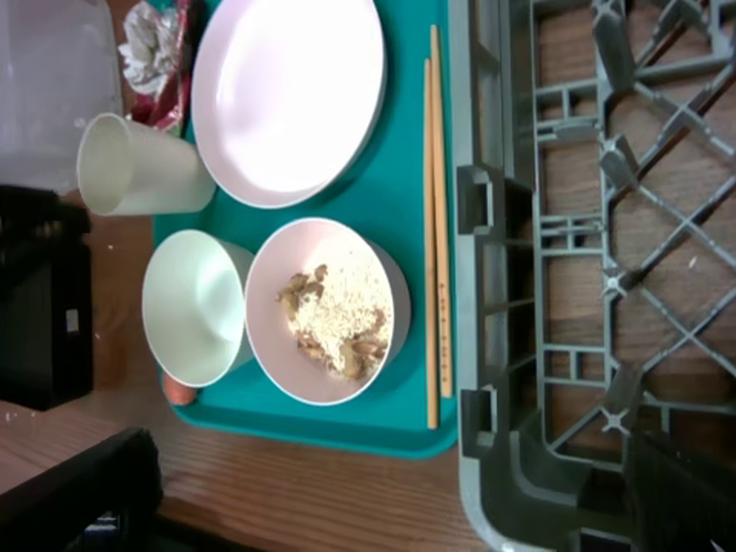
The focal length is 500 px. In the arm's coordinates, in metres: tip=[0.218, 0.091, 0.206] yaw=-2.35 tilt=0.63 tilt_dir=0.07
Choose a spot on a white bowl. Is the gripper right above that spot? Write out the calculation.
White bowl: pixel (198, 269)
Where the gripper would land: (574, 326)
Error right in the picture ≈ -0.298 m
Error up in the picture ≈ 0.027 m
Picture right, in the arm's axes = (cos(yaw), sin(yaw)) = (cos(-2.35), sin(-2.35)) = (-0.703, -0.711)
Picture up, in the arm's axes = (-sin(yaw), cos(yaw)) = (0.711, -0.703)
Move = error right · picture right + error up · picture up = -0.298 · (-0.703, -0.711) + 0.027 · (0.711, -0.703) = (0.229, 0.193) m
New position = tip + move = (0.218, 0.091) + (0.229, 0.193) = (0.447, 0.284) m
Length of the move = √(0.229² + 0.193²) = 0.299 m
Lined up (within 0.02 m)? 0.299 ≥ 0.02, so no
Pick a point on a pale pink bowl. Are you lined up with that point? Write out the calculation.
Pale pink bowl: pixel (299, 377)
Where the gripper would land: (574, 326)
Error right in the picture ≈ -0.177 m
Error up in the picture ≈ -0.046 m
Picture right, in the arm's axes = (cos(yaw), sin(yaw)) = (cos(-2.35), sin(-2.35)) = (-0.703, -0.711)
Picture up, in the arm's axes = (-sin(yaw), cos(yaw)) = (0.711, -0.703)
Move = error right · picture right + error up · picture up = -0.177 · (-0.703, -0.711) + (-0.046) · (0.711, -0.703) = (0.092, 0.158) m
New position = tip + move = (0.218, 0.091) + (0.092, 0.158) = (0.310, 0.249) m
Length of the move = √(0.092² + 0.158²) = 0.183 m
Lined up (within 0.02 m)? 0.183 ≥ 0.02, so no
